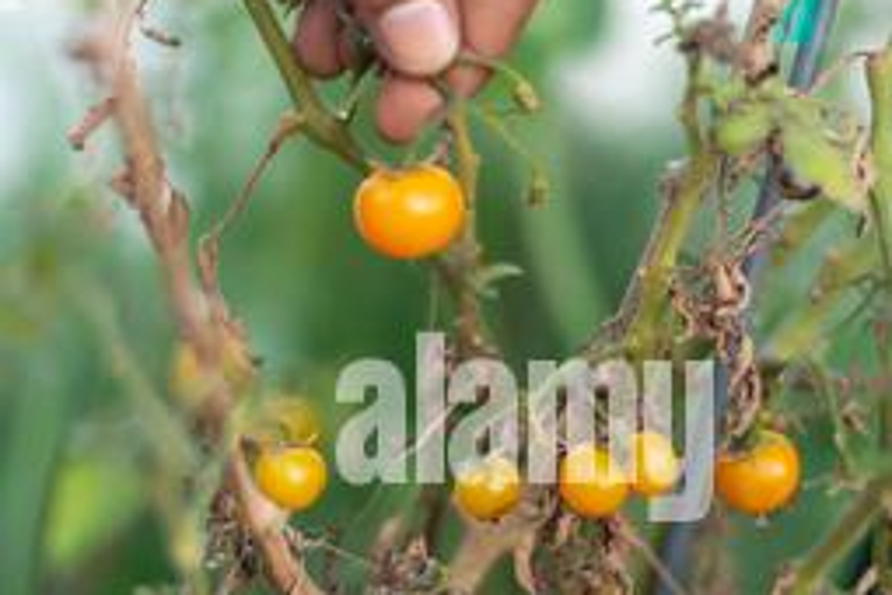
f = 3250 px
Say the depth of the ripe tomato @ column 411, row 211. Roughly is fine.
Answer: 92 centimetres
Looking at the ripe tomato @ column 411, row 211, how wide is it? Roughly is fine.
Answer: 3 centimetres
